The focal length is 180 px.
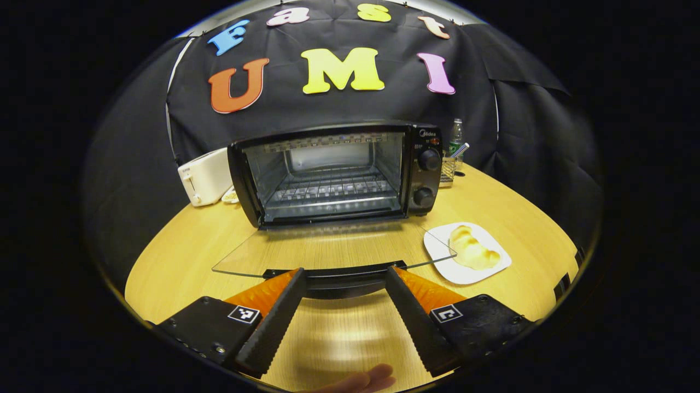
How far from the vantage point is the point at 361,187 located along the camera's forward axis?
1.139 feet

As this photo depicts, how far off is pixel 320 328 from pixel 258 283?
114 millimetres

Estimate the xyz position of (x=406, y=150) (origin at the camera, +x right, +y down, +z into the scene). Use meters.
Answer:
(0.086, -0.082, 0.239)

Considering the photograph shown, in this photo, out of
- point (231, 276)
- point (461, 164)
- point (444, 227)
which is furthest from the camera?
point (461, 164)

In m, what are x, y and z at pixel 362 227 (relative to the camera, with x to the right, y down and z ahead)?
(0.025, 0.054, 0.298)

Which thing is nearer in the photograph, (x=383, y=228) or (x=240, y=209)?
(x=383, y=228)

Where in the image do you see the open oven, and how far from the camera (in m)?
(333, 172), 0.449 m

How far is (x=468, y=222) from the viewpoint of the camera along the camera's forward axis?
10.87 inches

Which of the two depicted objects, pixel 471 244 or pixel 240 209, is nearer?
pixel 471 244

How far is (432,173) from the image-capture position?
0.800ft

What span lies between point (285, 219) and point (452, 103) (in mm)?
885

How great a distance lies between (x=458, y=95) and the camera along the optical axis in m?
0.57

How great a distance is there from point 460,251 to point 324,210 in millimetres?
231

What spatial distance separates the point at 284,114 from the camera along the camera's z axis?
588 millimetres

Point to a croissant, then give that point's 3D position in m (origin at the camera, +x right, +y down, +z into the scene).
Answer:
[472, 248], at (0.179, 0.079, 0.194)

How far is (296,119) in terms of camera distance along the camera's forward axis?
1.981 ft

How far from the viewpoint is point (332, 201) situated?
1.001ft

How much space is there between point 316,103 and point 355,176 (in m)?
0.43

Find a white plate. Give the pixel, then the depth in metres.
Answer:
[461,274], 0.174 metres

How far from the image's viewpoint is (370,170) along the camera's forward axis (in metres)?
0.42
